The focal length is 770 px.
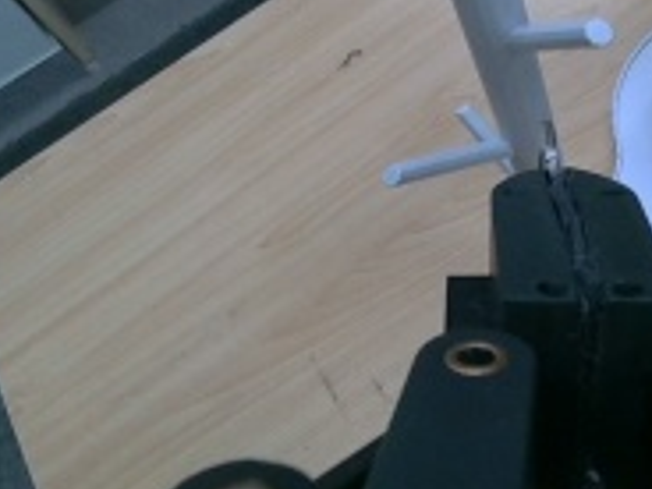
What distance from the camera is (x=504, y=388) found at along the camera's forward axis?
67mm

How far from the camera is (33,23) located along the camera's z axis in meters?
1.475

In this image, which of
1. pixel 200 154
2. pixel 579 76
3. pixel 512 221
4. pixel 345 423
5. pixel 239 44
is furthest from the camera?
pixel 239 44

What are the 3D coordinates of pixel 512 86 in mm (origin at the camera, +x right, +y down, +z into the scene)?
(58, -49, 232)

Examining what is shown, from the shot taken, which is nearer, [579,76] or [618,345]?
[618,345]

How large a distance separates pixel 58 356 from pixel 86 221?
9.0 centimetres

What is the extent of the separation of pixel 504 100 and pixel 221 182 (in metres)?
0.282

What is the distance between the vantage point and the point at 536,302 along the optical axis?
7.8 cm

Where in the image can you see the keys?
(547, 150)

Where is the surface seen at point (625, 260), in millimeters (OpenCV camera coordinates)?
(34, 2, 83)

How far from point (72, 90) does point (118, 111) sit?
1034 millimetres

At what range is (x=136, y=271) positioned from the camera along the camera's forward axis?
0.484 m

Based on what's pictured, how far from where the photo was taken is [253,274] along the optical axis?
1.481 ft

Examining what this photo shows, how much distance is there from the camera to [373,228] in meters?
0.436

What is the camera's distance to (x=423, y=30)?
499mm

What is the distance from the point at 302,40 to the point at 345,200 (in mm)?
143

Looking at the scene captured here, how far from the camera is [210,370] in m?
0.431

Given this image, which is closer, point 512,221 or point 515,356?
point 515,356
